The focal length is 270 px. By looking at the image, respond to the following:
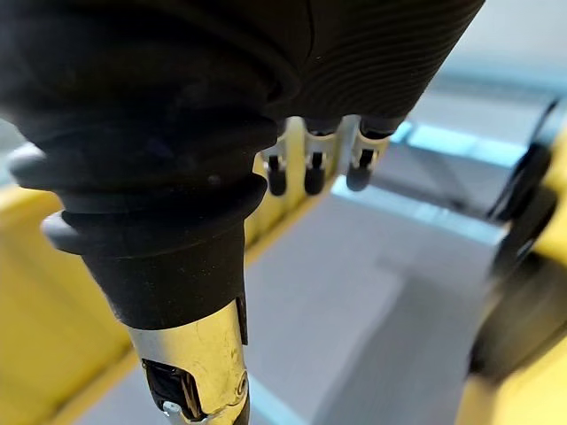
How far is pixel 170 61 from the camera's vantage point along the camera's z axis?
4.3cm

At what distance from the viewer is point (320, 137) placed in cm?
15.0

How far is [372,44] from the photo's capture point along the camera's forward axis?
6.4 cm

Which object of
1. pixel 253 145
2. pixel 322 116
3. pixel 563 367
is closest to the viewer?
pixel 253 145

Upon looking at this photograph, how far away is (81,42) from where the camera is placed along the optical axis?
0.037 metres

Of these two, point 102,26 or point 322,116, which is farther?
point 322,116

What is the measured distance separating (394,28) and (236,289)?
0.246 ft

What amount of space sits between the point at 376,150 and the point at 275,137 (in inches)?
3.66

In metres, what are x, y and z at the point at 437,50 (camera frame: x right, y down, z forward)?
(0.040, -0.044, 0.067)

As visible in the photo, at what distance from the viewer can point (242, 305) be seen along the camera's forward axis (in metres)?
0.083

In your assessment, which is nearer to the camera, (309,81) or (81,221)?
(81,221)

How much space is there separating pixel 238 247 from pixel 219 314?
0.065ft

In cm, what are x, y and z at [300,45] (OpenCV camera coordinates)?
(0.5, -3.8, 5.7)

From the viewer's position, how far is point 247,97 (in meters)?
0.057

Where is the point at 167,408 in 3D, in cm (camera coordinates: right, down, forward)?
(-3.4, 5.7, 8.3)

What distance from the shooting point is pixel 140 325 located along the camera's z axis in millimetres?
68

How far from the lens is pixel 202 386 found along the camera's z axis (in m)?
0.082

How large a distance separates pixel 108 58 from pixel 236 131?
2.4cm

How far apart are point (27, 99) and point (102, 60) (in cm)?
1.5

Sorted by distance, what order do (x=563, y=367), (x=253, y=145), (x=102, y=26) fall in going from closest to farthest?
(x=102, y=26) → (x=253, y=145) → (x=563, y=367)

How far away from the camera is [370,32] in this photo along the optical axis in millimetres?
61

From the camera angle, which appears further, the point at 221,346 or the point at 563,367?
the point at 563,367
